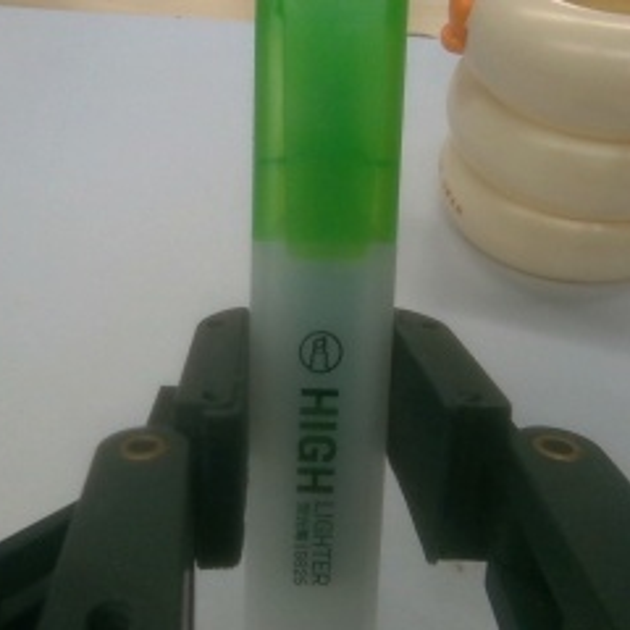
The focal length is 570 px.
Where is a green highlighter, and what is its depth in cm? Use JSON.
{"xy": [329, 72], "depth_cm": 7.9}
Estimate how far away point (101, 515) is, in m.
0.06
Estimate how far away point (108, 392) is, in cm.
21.8
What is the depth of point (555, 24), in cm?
15.3
